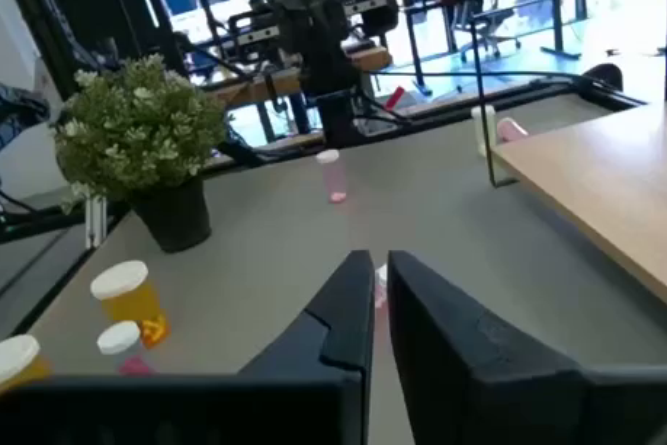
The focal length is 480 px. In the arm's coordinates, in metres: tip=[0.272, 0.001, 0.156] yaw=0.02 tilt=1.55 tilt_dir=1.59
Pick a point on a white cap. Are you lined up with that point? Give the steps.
White cap: pixel (124, 277)
Going straight down, the gripper lands: below the image
Error right in the image ≈ -0.248 m
Error up in the image ≈ 0.287 m
Image right, in the arm's axes = (cos(yaw), sin(yaw)) = (cos(0.02), sin(0.02)) = (1.000, 0.020)
Image up, in the arm's axes = (-sin(yaw), cos(yaw)) = (-0.020, 1.000)
Move = error right · image right + error up · image up = -0.248 · (1.000, 0.020) + 0.287 · (-0.020, 1.000) = (-0.254, 0.282) m
New position = tip + move = (0.272, 0.001) + (-0.254, 0.282) = (0.018, 0.283) m
Length of the move = √((-0.254)² + 0.282²) = 0.380 m
Lined up (within 0.02 m)? 0.380 ≥ 0.02, so no
